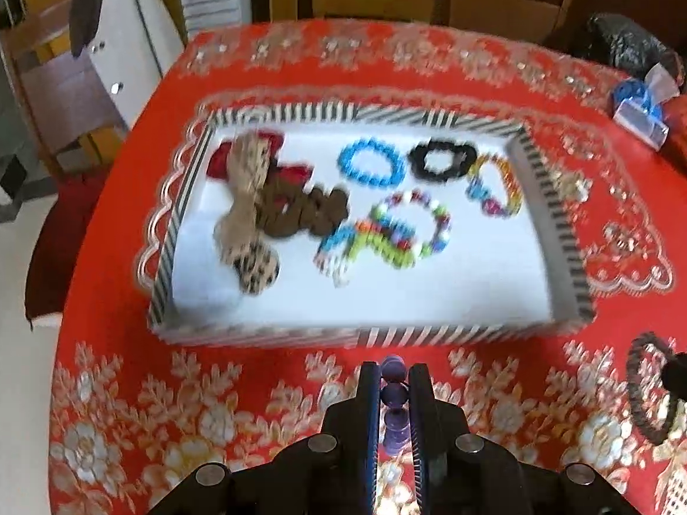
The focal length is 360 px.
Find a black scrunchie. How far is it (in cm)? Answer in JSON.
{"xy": [462, 153], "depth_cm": 35.0}
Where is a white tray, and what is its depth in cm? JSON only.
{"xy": [505, 277], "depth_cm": 29.5}
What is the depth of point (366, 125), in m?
0.337
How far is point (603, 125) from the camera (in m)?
0.458
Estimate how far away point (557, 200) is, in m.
0.303
